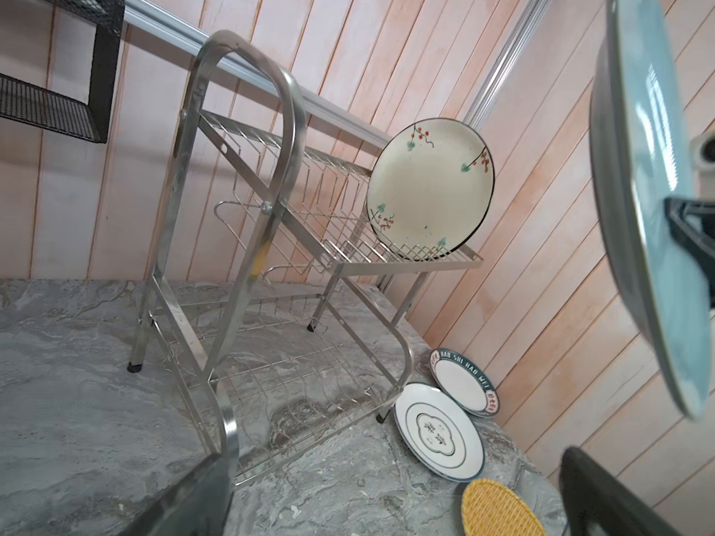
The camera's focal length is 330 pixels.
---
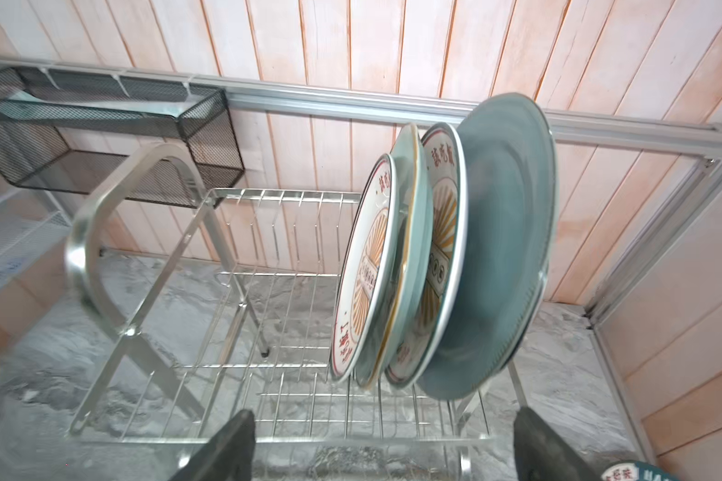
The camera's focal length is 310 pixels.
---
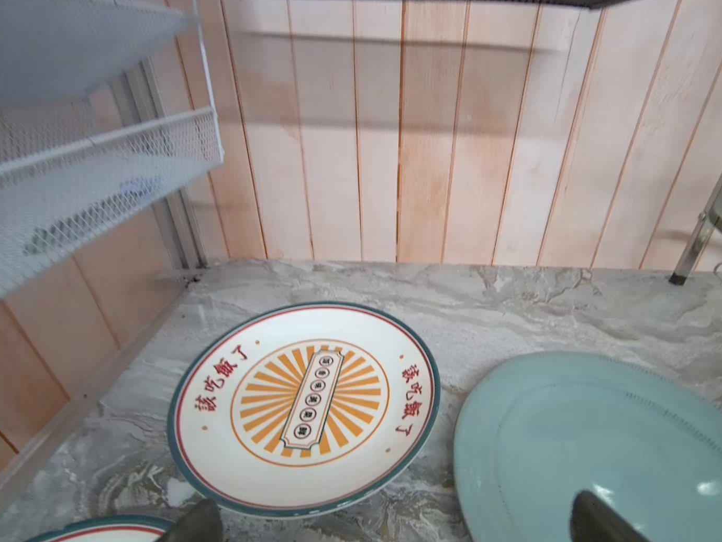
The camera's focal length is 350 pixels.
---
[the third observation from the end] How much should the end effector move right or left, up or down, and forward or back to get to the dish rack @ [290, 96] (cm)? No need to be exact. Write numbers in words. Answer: left by seven centimetres / up by nine centimetres / forward by twenty centimetres
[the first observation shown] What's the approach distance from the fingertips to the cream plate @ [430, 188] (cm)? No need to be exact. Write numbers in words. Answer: forty-four centimetres
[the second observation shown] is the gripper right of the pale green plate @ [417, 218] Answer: no
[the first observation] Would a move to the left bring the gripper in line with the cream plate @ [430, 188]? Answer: no
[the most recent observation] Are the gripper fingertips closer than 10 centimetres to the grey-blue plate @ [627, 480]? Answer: no
